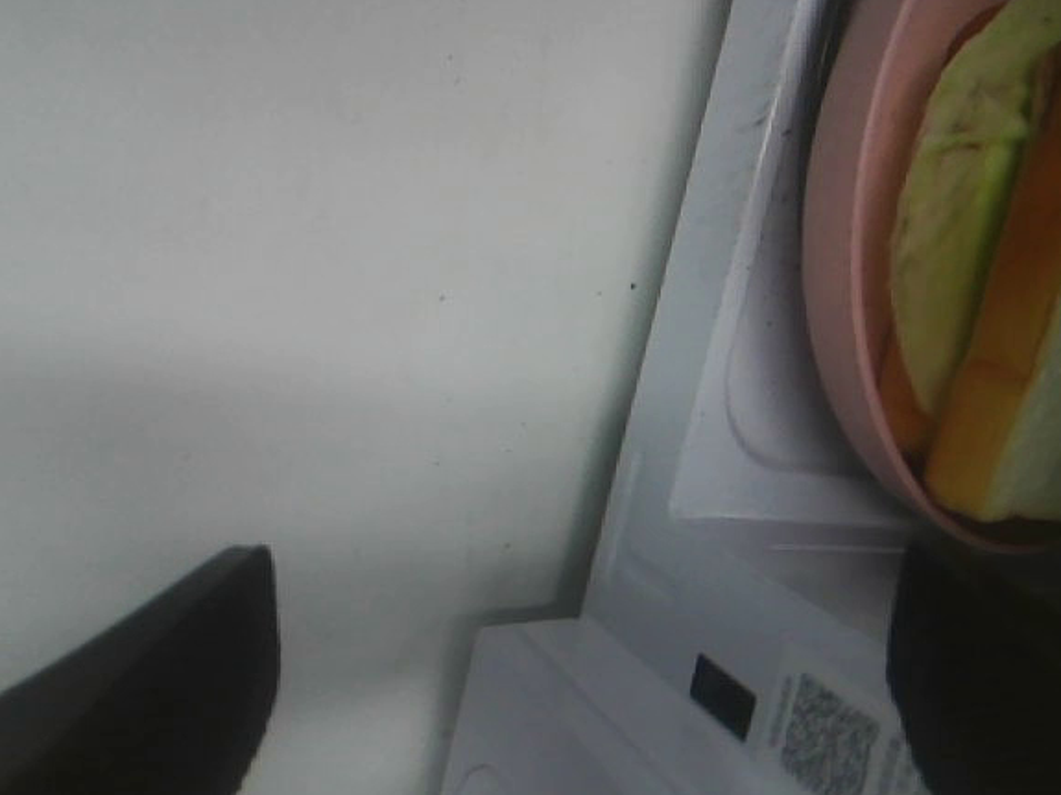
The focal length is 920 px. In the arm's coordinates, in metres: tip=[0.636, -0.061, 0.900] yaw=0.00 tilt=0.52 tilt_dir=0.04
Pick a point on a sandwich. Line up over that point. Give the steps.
Sandwich: at (1028, 297)
Where the gripper would land: (295, 322)
Gap right in the image ≈ 0.160 m
Gap up in the image ≈ 0.010 m
Image right, in the arm's axes = (cos(yaw), sin(yaw)) = (cos(0.00), sin(0.00)) = (1.000, 0.000)
Image up, in the arm's axes = (-sin(yaw), cos(yaw)) = (0.000, 1.000)
Move = gap right * image right + gap up * image up = 0.160 * (1.000, 0.000) + 0.010 * (0.000, 1.000) = (0.160, 0.010) m
Goal = tip + move = (0.636, -0.061) + (0.160, 0.010) = (0.796, -0.051) m
Distance to move = sqrt(0.160^2 + 0.010^2) = 0.160 m
Lined up before the move (within 0.02 m)? 0.160 >= 0.02, so no
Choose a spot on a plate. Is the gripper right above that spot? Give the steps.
Plate: at (857, 297)
Where the gripper would land: (295, 322)
Gap right in the image ≈ 0.108 m
Gap up in the image ≈ 0.015 m
Image right, in the arm's axes = (cos(yaw), sin(yaw)) = (cos(0.00), sin(0.00)) = (1.000, 0.000)
Image up, in the arm's axes = (-sin(yaw), cos(yaw)) = (0.000, 1.000)
Move = gap right * image right + gap up * image up = 0.108 * (1.000, 0.000) + 0.015 * (0.000, 1.000) = (0.108, 0.015) m
Goal = tip + move = (0.636, -0.061) + (0.108, 0.015) = (0.744, -0.046) m
Distance to move = sqrt(0.108^2 + 0.015^2) = 0.109 m
Lined up (within 0.02 m)? 0.109 >= 0.02, so no
